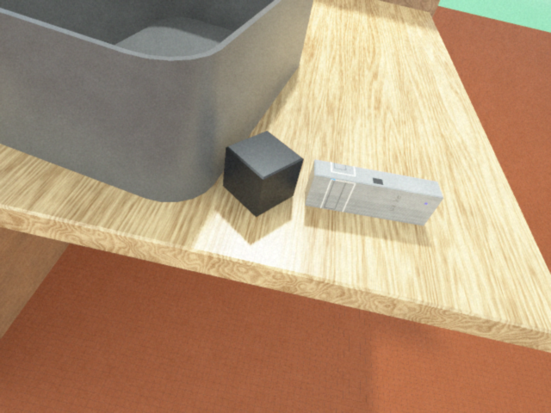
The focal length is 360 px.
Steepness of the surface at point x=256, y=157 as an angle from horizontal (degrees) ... 0 deg
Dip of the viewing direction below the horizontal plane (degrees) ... 46 deg
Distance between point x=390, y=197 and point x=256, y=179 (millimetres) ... 116 mm
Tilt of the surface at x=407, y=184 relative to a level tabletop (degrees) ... 0 deg
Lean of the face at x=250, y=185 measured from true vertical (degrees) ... 0 deg
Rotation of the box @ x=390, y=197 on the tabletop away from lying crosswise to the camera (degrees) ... 4 deg
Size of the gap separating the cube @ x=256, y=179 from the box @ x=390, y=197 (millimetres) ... 10 mm
